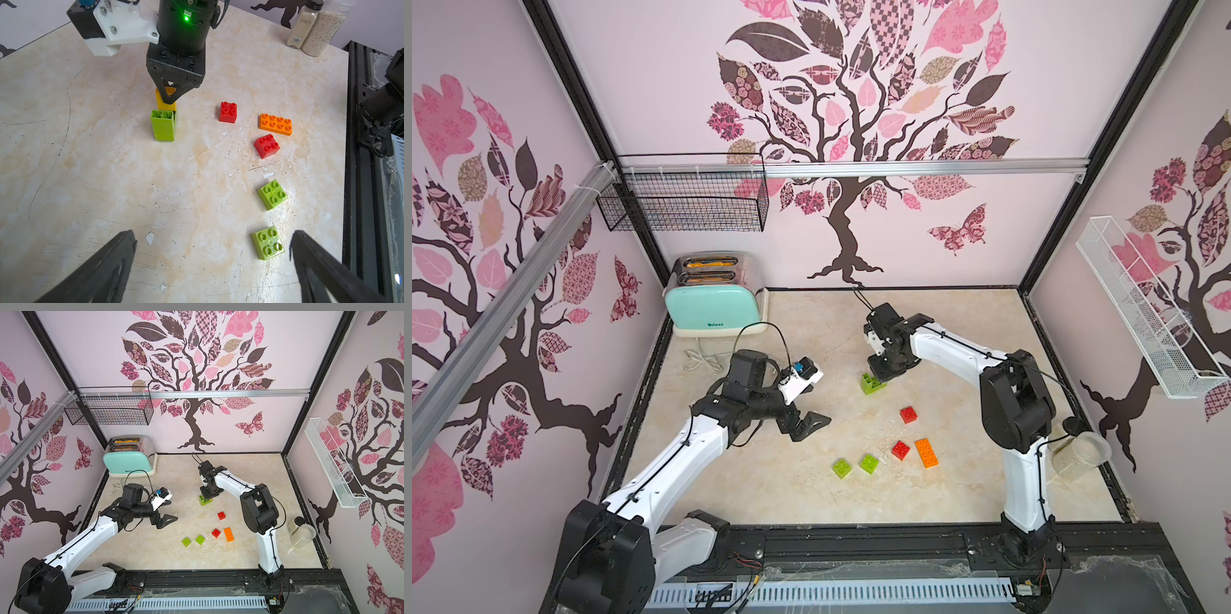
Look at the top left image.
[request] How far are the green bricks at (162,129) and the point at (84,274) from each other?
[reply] 219 mm
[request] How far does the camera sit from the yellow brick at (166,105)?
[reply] 295 mm
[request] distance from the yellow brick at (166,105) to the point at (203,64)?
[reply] 117 mm
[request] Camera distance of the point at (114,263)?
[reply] 85 mm
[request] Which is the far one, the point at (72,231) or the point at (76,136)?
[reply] the point at (76,136)
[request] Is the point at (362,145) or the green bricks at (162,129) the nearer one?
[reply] the green bricks at (162,129)
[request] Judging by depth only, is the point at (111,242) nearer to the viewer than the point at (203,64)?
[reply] yes
